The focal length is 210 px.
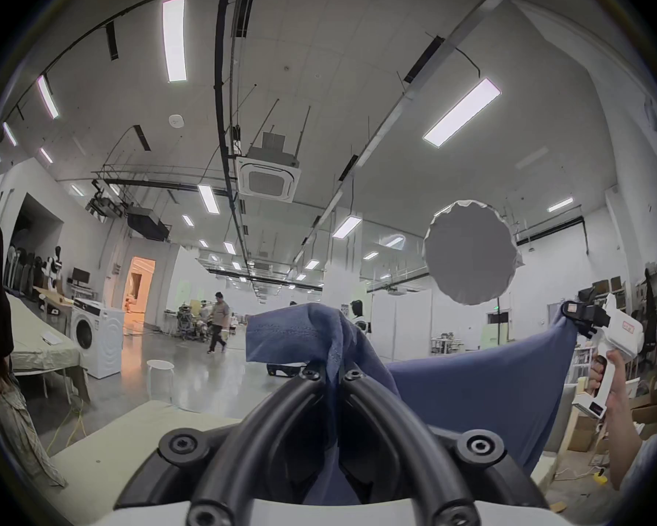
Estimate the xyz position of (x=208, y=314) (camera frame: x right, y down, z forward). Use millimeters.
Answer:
(-4269, 1806, 6481)

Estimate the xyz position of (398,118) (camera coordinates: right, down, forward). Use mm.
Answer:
(1500, -3149, 3675)

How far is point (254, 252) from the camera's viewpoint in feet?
32.241

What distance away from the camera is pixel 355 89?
10.458 ft

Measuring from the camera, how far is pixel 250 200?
7.289 meters

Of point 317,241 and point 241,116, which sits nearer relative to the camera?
point 241,116

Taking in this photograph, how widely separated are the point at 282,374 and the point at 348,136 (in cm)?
552.2

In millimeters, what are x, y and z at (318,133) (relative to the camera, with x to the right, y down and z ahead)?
(-264, -3143, 4463)

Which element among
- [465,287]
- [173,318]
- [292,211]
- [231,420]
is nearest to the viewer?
[231,420]

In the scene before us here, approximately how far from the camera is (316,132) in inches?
174.49

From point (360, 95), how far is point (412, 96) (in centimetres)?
153.1

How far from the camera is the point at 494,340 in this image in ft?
17.603

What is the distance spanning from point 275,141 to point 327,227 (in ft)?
13.081

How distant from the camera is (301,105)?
3.678 m

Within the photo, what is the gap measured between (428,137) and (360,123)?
2.469m

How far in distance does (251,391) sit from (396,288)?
906.3 cm

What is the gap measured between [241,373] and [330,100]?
5.857 m

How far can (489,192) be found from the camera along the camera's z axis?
5.014m

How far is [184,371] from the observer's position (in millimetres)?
2792

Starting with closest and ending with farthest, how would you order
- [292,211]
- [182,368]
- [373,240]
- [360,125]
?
[182,368] → [360,125] → [292,211] → [373,240]

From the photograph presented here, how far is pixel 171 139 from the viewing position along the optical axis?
4.134m

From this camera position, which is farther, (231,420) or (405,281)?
(405,281)

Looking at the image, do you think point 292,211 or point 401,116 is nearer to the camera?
point 401,116
